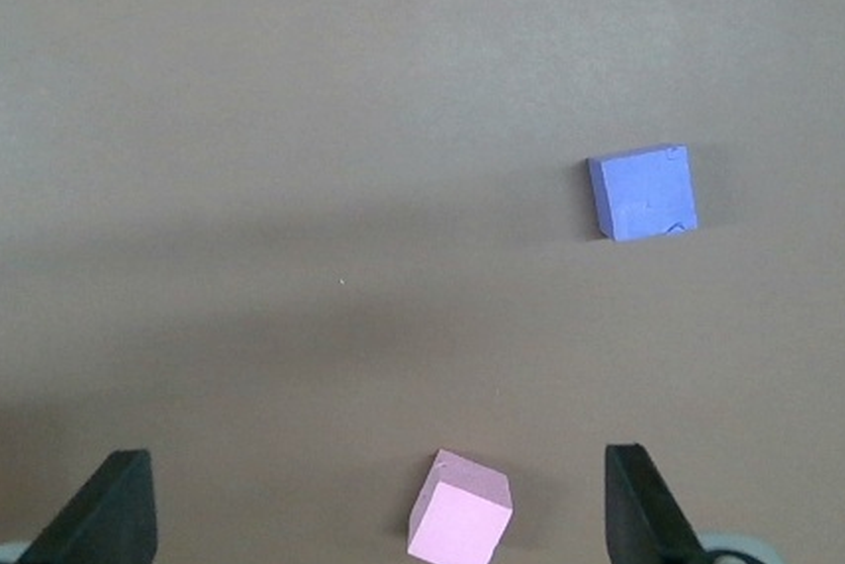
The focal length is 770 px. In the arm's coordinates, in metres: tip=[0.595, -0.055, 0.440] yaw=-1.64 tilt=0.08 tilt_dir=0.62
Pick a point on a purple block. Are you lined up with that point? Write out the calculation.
Purple block: at (646, 198)
Going straight down, the gripper lands at: (440, 219)
Gap right in the picture ≈ 0.147 m
Gap up in the picture ≈ 0.019 m
Picture right, in the arm's axes = (cos(yaw), sin(yaw)) = (cos(-1.64), sin(-1.64)) = (-0.069, -0.998)
Picture up, in the arm's axes = (-sin(yaw), cos(yaw)) = (0.998, -0.069)
Move = gap right × picture right + gap up × picture up = 0.147 × (-0.069, -0.998) + 0.019 × (0.998, -0.069) = (0.009, -0.148) m
New position = tip + move = (0.595, -0.055) + (0.009, -0.148) = (0.604, -0.203) m
Distance to move = √(0.009² + (-0.148)²) = 0.148 m
Lined up (within 0.02 m)? 0.148 ≥ 0.02, so no
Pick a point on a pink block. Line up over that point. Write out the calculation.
Pink block: at (460, 515)
Going straight down, the gripper lands at: (440, 219)
Gap right in the picture ≈ 0.014 m
Gap up in the picture ≈ -0.212 m
Picture right, in the arm's axes = (cos(yaw), sin(yaw)) = (cos(-1.64), sin(-1.64)) = (-0.069, -0.998)
Picture up, in the arm's axes = (-sin(yaw), cos(yaw)) = (0.998, -0.069)
Move = gap right × picture right + gap up × picture up = 0.014 × (-0.069, -0.998) + (-0.212) × (0.998, -0.069) = (-0.213, 0.001) m
New position = tip + move = (0.595, -0.055) + (-0.213, 0.001) = (0.382, -0.054) m
Distance to move = √((-0.213)² + 0.001²) = 0.213 m
Lined up to begin with (within 0.02 m)? 0.213 ≥ 0.02, so no
